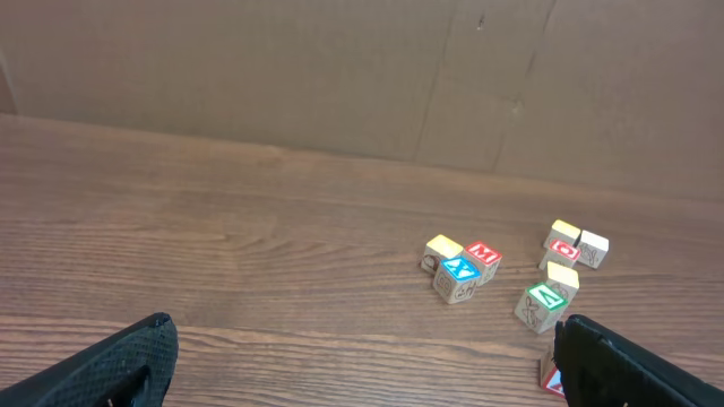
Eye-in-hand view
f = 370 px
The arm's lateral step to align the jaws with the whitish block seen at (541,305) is 160 mm to the right.
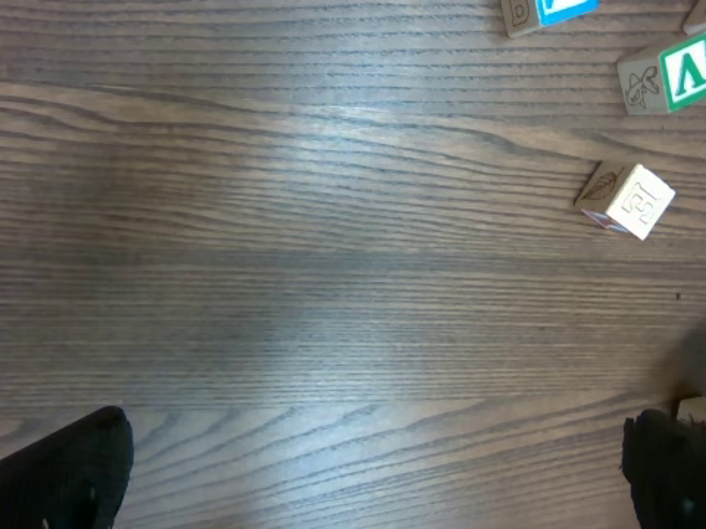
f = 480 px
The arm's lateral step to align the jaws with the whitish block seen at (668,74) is 144 mm to the right.
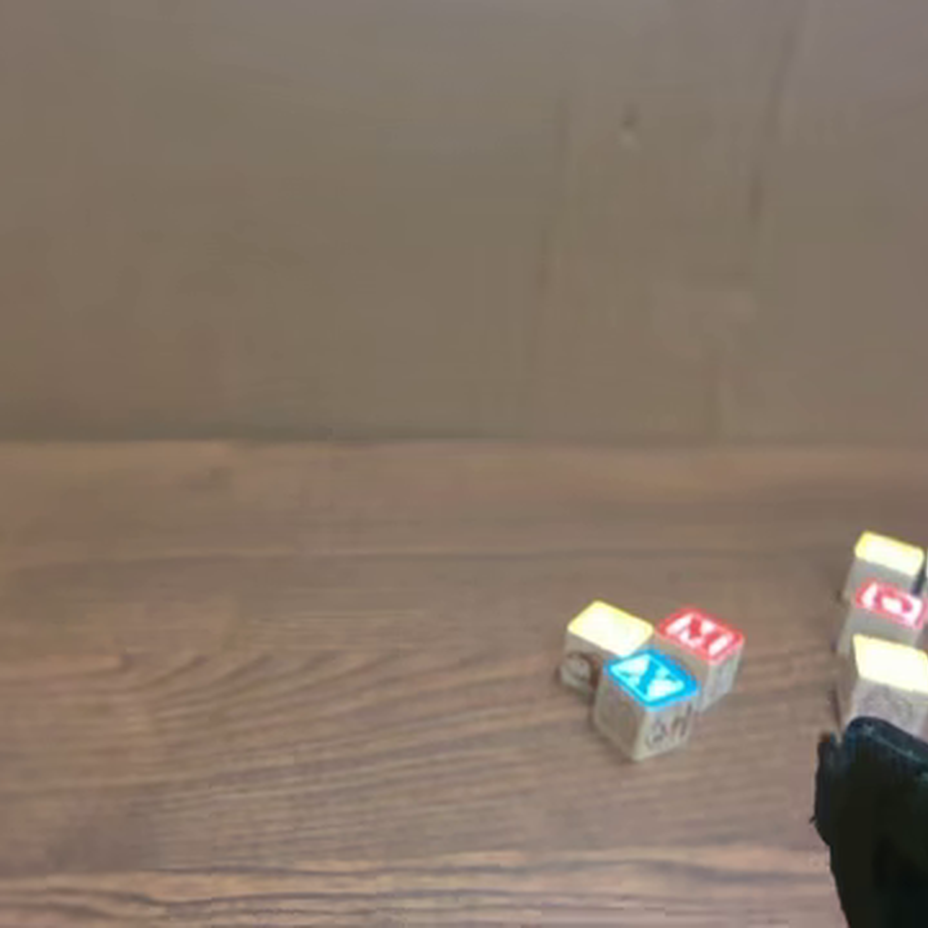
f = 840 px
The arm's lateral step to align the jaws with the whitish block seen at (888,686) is 216 mm to the right.
